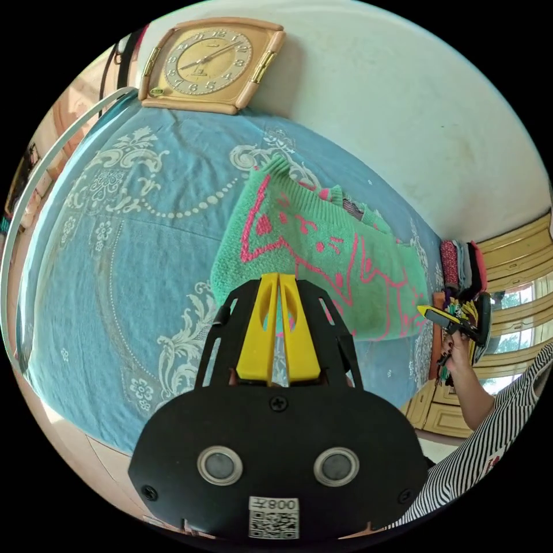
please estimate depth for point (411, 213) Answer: 72.1 cm
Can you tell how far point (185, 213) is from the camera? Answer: 25.0 cm
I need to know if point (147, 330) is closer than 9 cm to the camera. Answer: no
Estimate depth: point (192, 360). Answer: 21.6 cm
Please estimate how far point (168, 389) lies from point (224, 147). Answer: 51.8 cm
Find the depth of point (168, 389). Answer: 18.9 cm
